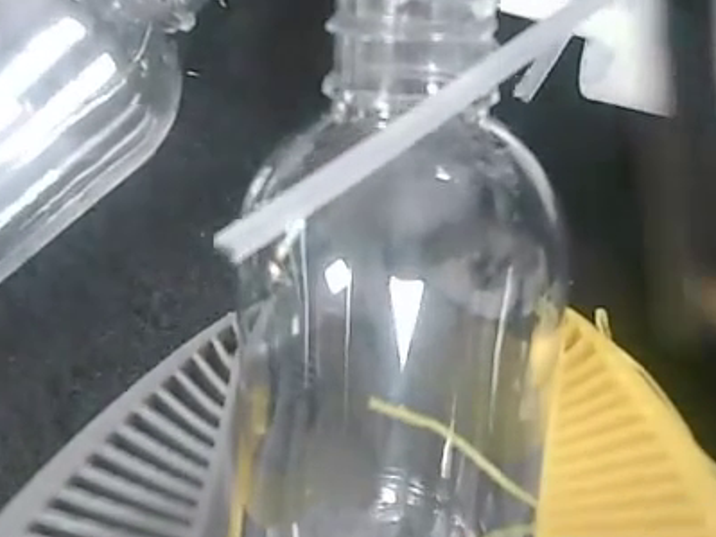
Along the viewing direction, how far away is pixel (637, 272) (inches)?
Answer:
6.0 inches
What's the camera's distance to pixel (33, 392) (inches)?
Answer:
6.9 inches
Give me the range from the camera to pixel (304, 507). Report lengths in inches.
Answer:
5.0 inches
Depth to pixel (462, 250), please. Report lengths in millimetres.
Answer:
118 millimetres
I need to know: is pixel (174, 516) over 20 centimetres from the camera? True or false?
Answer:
False
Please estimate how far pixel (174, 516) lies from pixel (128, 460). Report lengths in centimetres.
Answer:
1.1 centimetres
